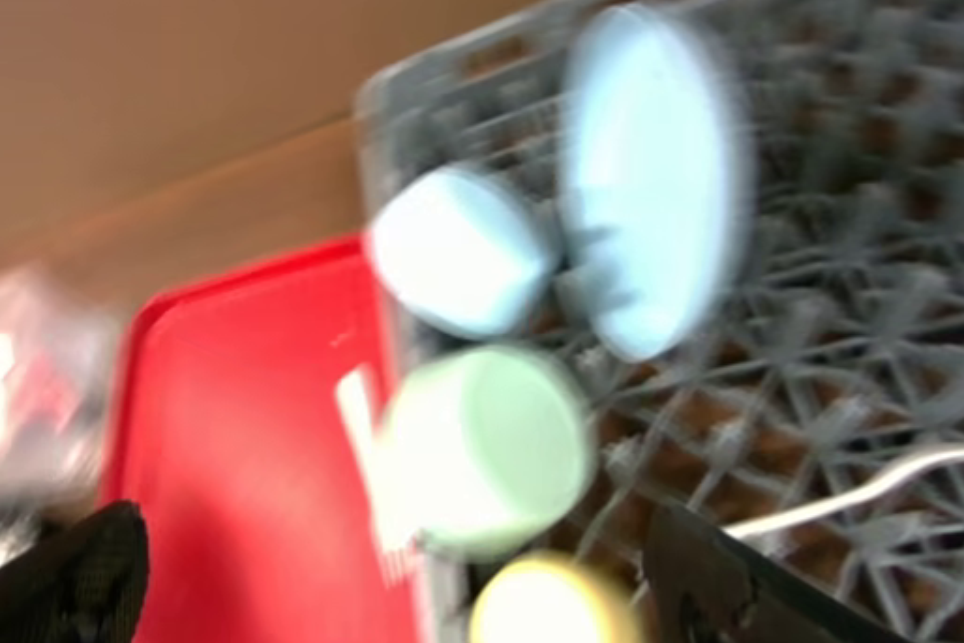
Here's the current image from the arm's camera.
<question>Relative to the hand, does the white spoon at (880, 484) fall on the left or right?</question>
<answer>right</answer>
<question>Compute the depth of the white spoon at (880, 484) in camera coordinates. Give it in mm.</question>
<answer>318</answer>
